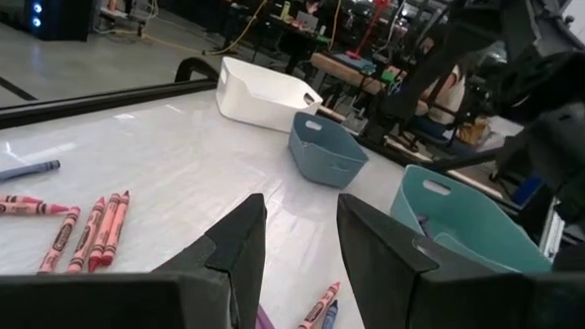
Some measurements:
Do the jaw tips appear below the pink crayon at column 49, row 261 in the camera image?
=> No
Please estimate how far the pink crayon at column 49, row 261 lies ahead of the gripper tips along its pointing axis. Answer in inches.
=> About 3.3 inches
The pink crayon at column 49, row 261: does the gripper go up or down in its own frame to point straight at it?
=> Down
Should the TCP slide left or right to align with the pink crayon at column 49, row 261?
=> Left
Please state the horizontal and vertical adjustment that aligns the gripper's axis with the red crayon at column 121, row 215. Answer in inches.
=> Left: 5.6 inches, down: 3.6 inches
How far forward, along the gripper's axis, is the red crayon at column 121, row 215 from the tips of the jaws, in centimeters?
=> About 14.6 centimeters
